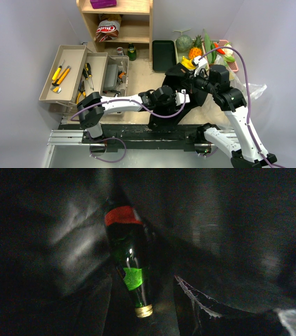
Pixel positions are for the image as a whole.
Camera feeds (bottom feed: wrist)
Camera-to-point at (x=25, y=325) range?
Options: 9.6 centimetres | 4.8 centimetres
4.8 centimetres
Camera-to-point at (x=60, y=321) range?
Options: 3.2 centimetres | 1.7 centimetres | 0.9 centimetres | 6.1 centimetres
6.1 centimetres
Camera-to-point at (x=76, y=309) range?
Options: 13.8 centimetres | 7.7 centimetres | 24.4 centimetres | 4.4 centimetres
7.7 centimetres
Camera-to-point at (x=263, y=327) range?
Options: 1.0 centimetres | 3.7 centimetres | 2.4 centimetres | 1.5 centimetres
3.7 centimetres
